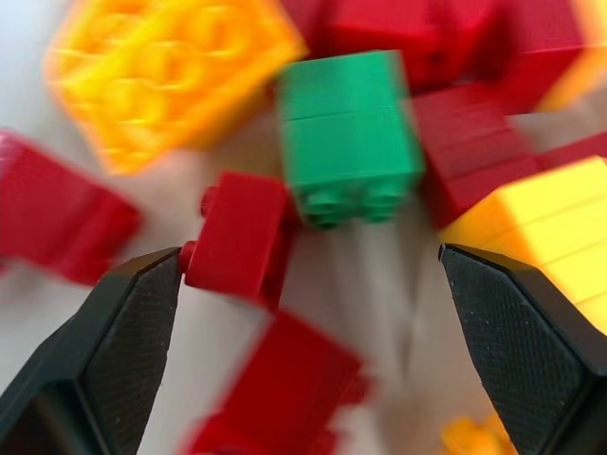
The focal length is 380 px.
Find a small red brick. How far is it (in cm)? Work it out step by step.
Position in the image: (238, 238)
Edge pixels: (229, 293), (264, 177)
Span in the image = sqrt((264 - 229)^2 + (293 - 177)^2) = 121 px
True span: about 3.1 cm
Distance = focal length * true span / span in the image = 380 * 3.1 / 121 = 9.7 cm
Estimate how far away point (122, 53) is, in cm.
9.2
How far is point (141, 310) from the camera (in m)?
0.074
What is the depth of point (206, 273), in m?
0.093
